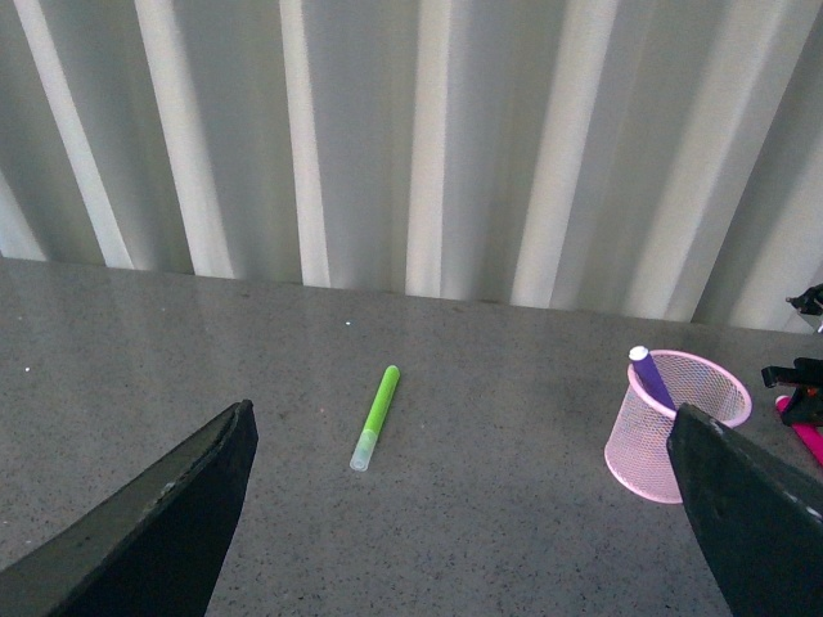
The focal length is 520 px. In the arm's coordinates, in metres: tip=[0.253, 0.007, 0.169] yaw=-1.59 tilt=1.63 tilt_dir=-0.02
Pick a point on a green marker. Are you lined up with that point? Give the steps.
Green marker: at (376, 417)
Going straight down, the gripper lands: below the picture
Offset right in the picture ~ -0.033 m
Offset up in the picture ~ 0.306 m
Picture right, in the arm's axes = (cos(yaw), sin(yaw)) = (cos(-1.59), sin(-1.59)) = (-0.019, -1.000)
Picture up, in the arm's axes = (-sin(yaw), cos(yaw)) = (1.000, -0.019)
Move = offset right * picture right + offset up * picture up = -0.033 * (-0.019, -1.000) + 0.306 * (1.000, -0.019) = (0.307, 0.027) m
Target = tip + move = (0.253, 0.007) + (0.307, 0.027) = (0.560, 0.034) m
Length of the move = sqrt(0.307**2 + 0.027**2) = 0.308 m
Lined up (within 0.02 m)? 0.308 >= 0.02, so no
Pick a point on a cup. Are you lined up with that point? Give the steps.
Cup: at (637, 455)
Going straight down, the gripper lands: below the picture
Offset right in the picture ~ 0.183 m
Offset up in the picture ~ 0.239 m
Picture right, in the arm's axes = (cos(yaw), sin(yaw)) = (cos(-1.59), sin(-1.59)) = (-0.019, -1.000)
Picture up, in the arm's axes = (-sin(yaw), cos(yaw)) = (1.000, -0.019)
Move = offset right * picture right + offset up * picture up = 0.183 * (-0.019, -1.000) + 0.239 * (1.000, -0.019) = (0.236, -0.188) m
Target = tip + move = (0.253, 0.007) + (0.236, -0.188) = (0.489, -0.181) m
Length of the move = sqrt(0.236**2 + (-0.188)**2) = 0.302 m
Lined up (within 0.02 m)? 0.302 >= 0.02, so no
